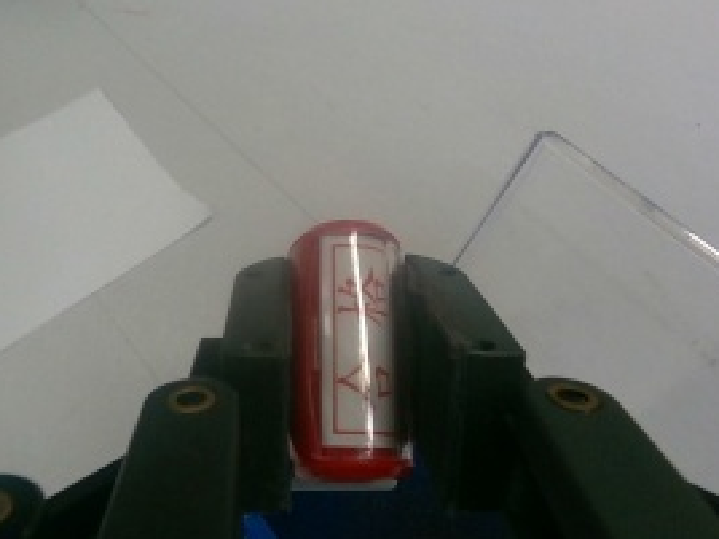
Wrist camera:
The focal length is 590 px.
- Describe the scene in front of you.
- A small red cylindrical object with a pale label sits between two dark gripper jaws. Behind it is a light grey surface with a white sheet on the left and a clear transparent panel on the right. Something blue is partly visible at the bottom, below the jaws.
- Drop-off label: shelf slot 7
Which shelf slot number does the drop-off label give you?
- The label gives shelf slot 7.
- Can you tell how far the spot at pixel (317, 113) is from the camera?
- It's about 28.6 centimeters away.
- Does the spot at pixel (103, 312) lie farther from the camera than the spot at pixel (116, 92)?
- No
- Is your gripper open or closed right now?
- Closed around an object
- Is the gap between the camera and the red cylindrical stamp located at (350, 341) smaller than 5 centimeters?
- No
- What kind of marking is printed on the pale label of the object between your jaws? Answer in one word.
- Characters
